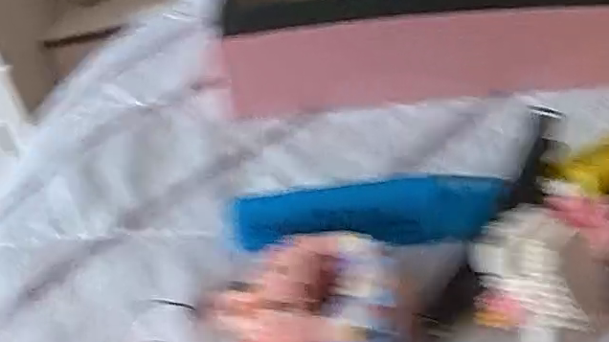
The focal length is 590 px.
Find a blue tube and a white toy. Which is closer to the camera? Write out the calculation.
Blue tube: at (420, 210), depth ~ 21.8 cm
White toy: at (521, 253), depth ~ 18.4 cm
Compare the depths: 18.4 < 21.8
Answer: white toy
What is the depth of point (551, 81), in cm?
28.9
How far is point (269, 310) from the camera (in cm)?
17.8
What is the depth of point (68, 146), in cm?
27.7
